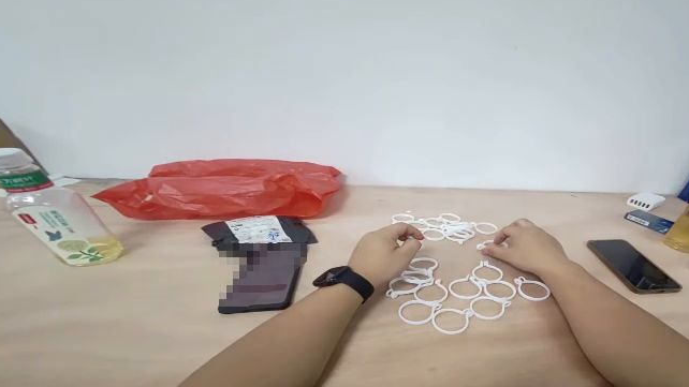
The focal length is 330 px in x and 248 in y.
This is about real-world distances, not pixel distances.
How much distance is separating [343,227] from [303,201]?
10.2 centimetres

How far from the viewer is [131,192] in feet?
2.37

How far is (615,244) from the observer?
1.538 feet

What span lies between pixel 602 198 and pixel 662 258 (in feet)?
0.96

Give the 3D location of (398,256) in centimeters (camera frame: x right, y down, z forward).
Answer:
(6.5, 10.4, 40.4)

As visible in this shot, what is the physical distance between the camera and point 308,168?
2.554 ft

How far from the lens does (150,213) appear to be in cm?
70.8

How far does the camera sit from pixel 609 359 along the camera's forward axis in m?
0.23

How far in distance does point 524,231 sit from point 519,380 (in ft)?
0.86

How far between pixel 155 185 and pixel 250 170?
0.566ft

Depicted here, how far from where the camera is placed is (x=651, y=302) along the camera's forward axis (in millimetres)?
333

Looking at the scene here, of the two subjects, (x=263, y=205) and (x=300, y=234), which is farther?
(x=263, y=205)

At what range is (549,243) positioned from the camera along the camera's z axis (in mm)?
405

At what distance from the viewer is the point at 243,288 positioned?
0.45m

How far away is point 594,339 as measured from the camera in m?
0.25

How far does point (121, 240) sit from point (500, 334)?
613 millimetres

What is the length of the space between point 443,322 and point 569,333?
5.99 inches

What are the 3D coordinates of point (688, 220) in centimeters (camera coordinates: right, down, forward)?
(59.9, 5.2, 44.9)

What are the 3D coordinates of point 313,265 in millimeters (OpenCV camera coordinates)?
(-46, 144, 510)
